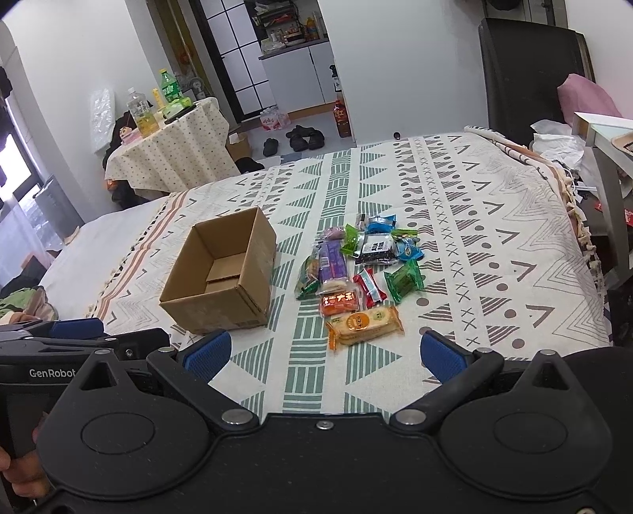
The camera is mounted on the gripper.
the spot at (167, 316) camera distance - 51.6 centimeters.
camera proximity the spot at (148, 176) vs the spot at (355, 478) - The spot at (355, 478).
range the spot at (167, 316) to the spot at (432, 93) - 169.4 centimeters.
depth order the spot at (282, 245) vs the spot at (196, 108) - farther - The spot at (196, 108).
excess range of the spot at (432, 93) relative to the spot at (239, 173) - 19.5 centimeters.
